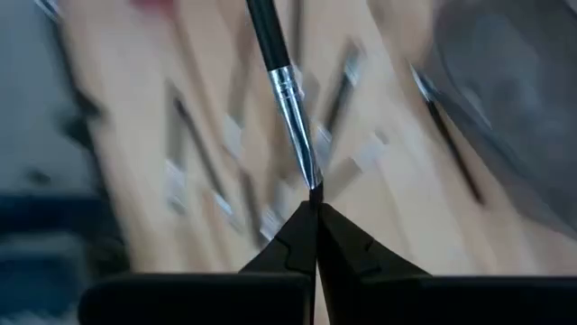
farther from camera: pixel (391,63) or pixel (115,146)?
Answer: I'd go with pixel (115,146).
how far away is pixel (481,171) from the camera in this shot
Answer: I'd say 0.249 metres.
camera to pixel (546,300) distance pls
Answer: The depth is 0.035 metres.
What's the distance from my viewpoint to pixel (373,163)?
Answer: About 0.267 metres.
What's the as-the-crow-flies distance from pixel (481,171) to pixel (391,63)?
Answer: I'd say 0.122 metres.
Checking: how far is pixel (373,163) from pixel (261,162)?
Answer: Estimated: 0.107 metres.
Where along the depth axis is pixel (181,88), counting from the camera?
Answer: Its depth is about 0.308 metres.
depth of pixel (261,162)
Answer: The depth is 0.288 metres.
